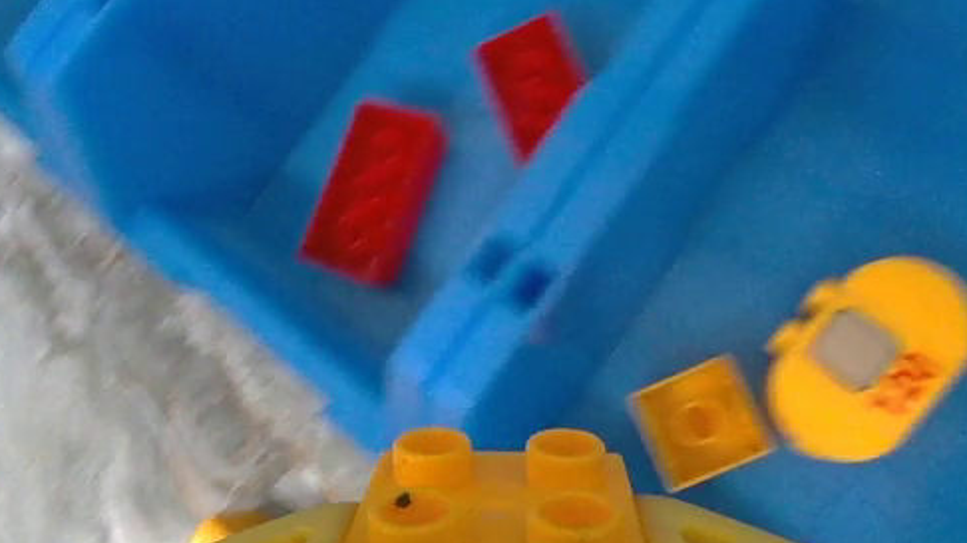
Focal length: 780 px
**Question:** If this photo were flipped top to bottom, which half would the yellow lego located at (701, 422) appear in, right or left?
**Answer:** Right.

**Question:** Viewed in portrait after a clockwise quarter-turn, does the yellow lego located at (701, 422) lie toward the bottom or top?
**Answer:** Bottom.

